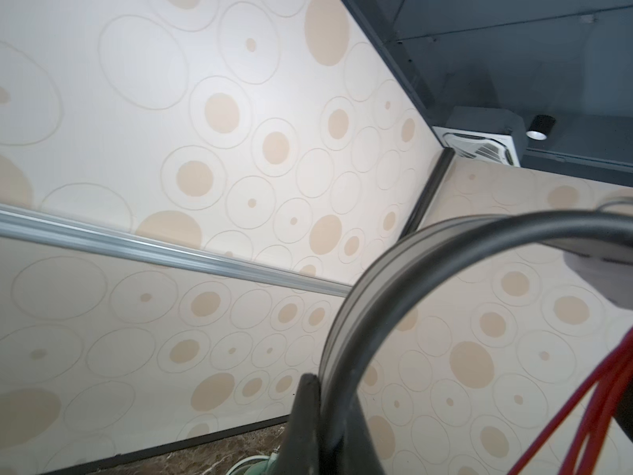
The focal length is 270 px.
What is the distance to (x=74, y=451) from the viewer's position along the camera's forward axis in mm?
511

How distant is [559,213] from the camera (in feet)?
0.217

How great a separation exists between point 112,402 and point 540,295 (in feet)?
3.106

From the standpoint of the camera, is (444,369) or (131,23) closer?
(131,23)

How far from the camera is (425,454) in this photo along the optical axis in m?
0.703

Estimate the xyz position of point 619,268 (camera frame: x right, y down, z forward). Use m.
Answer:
(0.099, 0.010, 0.084)

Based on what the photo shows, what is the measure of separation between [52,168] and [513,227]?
50.1 centimetres

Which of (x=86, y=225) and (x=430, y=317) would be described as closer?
(x=86, y=225)

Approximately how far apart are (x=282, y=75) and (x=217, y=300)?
43.7cm

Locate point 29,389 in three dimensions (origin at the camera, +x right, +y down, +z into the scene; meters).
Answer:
(-0.459, 0.227, 0.437)

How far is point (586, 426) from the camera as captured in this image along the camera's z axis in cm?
11.1

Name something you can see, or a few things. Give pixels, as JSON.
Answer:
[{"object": "red cord", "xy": [601, 401]}]

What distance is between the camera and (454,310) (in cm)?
73.9

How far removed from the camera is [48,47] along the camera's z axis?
0.320m

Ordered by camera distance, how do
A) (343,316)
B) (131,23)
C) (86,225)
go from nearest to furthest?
(343,316), (131,23), (86,225)

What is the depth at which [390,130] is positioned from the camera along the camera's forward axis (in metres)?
0.685

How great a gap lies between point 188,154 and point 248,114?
0.121 m

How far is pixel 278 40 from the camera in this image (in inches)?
17.98
